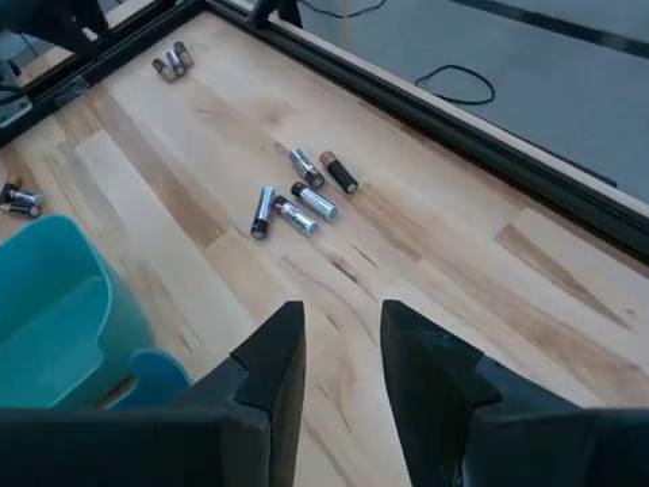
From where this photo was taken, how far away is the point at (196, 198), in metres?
The point at (196, 198) sits about 0.434 metres away.
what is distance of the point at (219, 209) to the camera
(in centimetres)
The camera is 41.9 centimetres from the point at (219, 209).
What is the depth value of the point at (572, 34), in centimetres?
It's roughly 174.2 centimetres from the lens.
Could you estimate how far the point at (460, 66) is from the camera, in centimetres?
About 176.9 centimetres from the camera.
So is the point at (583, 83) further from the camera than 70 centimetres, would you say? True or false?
true
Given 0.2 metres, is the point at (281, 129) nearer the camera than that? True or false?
false
